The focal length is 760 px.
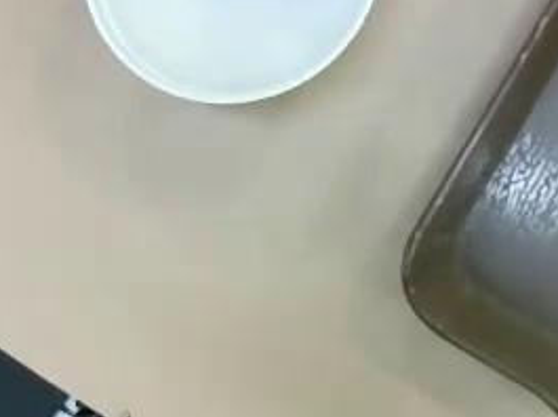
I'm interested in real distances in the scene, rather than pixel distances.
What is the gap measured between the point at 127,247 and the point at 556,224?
18.8 cm

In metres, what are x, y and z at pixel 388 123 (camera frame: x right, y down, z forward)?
(0.045, -0.036, 0.316)

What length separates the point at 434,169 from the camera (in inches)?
12.40

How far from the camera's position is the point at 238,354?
1.106 feet

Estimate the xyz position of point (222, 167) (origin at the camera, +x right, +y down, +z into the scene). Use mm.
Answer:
(-25, -18, 329)

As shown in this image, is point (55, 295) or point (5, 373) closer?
point (55, 295)

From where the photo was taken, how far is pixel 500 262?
0.313 meters

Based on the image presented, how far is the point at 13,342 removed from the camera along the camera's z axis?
0.354 m

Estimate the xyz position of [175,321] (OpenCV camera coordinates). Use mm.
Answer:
(-47, 50, 340)

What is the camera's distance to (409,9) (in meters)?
0.309

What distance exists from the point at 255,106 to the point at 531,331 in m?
0.153

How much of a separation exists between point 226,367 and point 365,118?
0.126 metres

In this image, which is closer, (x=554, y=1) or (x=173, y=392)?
(x=554, y=1)

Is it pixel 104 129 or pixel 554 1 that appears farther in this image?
pixel 104 129

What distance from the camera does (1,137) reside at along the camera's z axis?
0.343m

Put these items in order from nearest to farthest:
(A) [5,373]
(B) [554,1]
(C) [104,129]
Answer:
(B) [554,1] < (C) [104,129] < (A) [5,373]

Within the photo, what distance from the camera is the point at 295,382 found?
0.335 meters

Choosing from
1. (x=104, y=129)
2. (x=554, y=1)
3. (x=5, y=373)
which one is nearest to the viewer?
(x=554, y=1)

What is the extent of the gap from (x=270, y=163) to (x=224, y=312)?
0.227ft

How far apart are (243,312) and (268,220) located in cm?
4.3

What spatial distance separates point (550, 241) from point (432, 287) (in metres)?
0.056

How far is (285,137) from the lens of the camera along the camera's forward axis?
12.72 inches

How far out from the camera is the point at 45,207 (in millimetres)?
343
